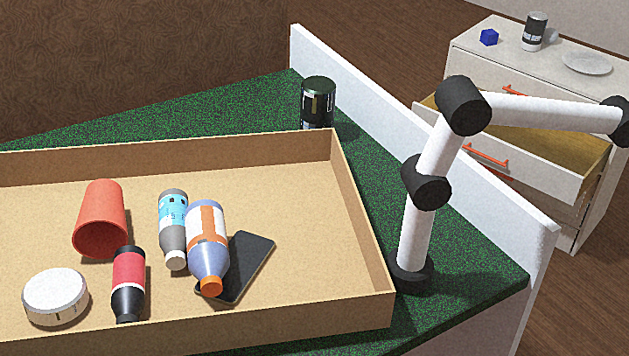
How far into the scene is the bottle at (206, 245), counting from the camera? A rough figure will do.
=> 94 centimetres
Could you estimate how far the phone at (242, 266) is from the camera? A rough figure will do.
=> 101 centimetres
Now determine: the cup at (101, 209) or pixel (101, 87), which is farther from the camera?
=> pixel (101, 87)
Find the distance between pixel (24, 58) and the camera. A rough figure will do.
=> 124 centimetres
Depth of pixel (311, 143) from the viewer? A rough figure will do.
=> 121 centimetres
I need to know if pixel (147, 258) is closer than 200 centimetres to the camera. Return a boolean.
=> true
Checking: how far is the cup at (101, 209) from the bottle at (206, 245)? A rough figure will do.
=> 18 centimetres
